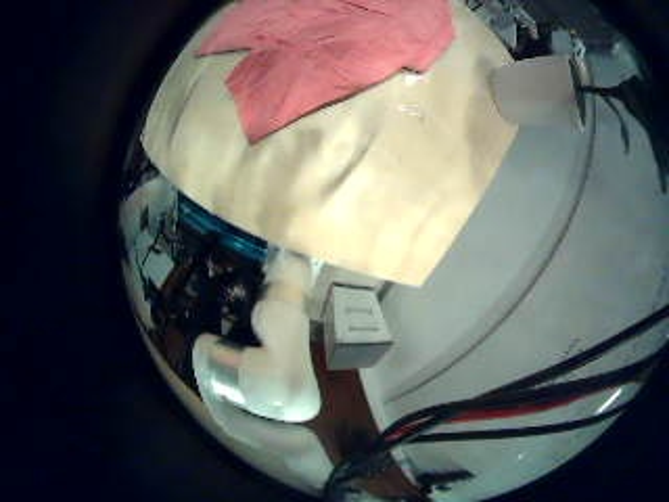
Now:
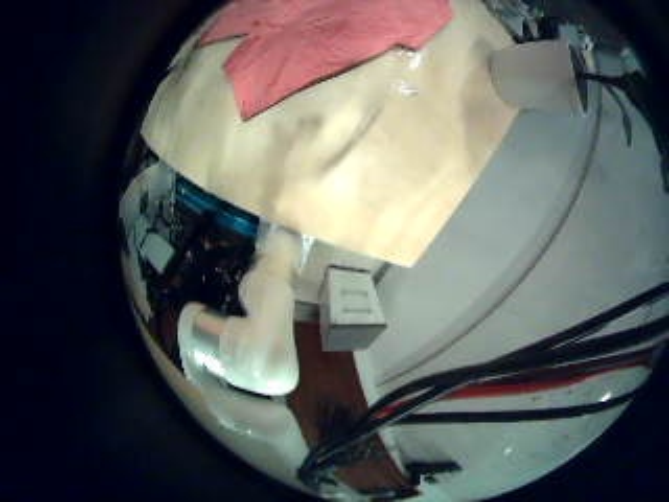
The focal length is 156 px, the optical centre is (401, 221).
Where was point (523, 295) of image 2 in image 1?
[530, 308]
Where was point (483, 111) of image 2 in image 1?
[485, 129]
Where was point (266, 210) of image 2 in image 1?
[274, 234]
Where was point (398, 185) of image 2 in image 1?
[404, 206]
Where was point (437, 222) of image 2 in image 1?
[443, 241]
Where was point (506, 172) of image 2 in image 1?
[508, 185]
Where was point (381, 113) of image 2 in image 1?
[387, 136]
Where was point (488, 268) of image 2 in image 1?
[493, 283]
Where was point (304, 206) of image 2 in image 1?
[310, 228]
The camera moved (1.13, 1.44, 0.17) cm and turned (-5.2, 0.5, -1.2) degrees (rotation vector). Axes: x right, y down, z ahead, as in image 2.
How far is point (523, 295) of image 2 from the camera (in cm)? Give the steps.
Match in image 1: (530, 308)
Lens distortion: too large to triangulate
Depth ≈ 51.3 cm
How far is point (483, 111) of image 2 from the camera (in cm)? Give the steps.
Match in image 1: (485, 129)
Lens distortion: too large to triangulate
Depth ≈ 30.1 cm
